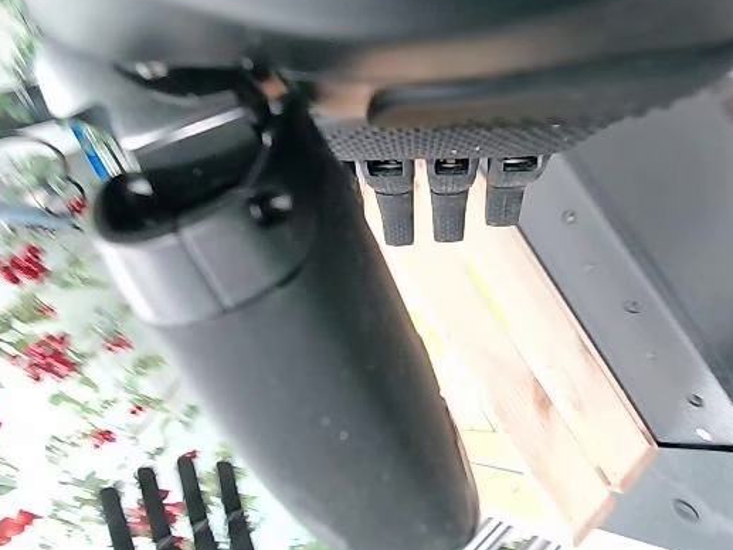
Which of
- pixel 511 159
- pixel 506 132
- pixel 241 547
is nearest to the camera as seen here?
pixel 506 132

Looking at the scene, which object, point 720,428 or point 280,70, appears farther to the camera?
point 720,428

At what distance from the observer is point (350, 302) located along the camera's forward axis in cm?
6.8

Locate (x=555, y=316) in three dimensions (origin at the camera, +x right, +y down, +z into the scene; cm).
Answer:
(18.0, 4.0, 39.6)

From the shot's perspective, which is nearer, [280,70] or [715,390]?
[280,70]

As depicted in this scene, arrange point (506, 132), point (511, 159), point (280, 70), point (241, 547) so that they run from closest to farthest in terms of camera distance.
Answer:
point (280, 70), point (506, 132), point (511, 159), point (241, 547)

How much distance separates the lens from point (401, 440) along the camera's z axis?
8.1cm

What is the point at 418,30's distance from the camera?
47 millimetres

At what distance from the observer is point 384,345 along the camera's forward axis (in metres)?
0.075

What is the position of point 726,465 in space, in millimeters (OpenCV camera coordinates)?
(293, 155, 326)

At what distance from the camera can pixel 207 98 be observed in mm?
54

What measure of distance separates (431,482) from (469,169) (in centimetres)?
8.6

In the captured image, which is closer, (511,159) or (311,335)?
(311,335)

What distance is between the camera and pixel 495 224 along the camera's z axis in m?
0.152

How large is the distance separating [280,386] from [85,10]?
0.051m

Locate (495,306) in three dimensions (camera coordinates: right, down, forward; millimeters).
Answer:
(123, 30, 401)

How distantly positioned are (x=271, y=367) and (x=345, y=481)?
28mm

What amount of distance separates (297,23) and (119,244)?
1.29 inches

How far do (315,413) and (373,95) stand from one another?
0.161 feet

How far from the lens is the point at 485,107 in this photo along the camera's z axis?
6.1 cm

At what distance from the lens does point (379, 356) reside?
0.074 meters

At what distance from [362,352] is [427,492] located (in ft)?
0.127

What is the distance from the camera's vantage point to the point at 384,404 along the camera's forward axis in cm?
7.6
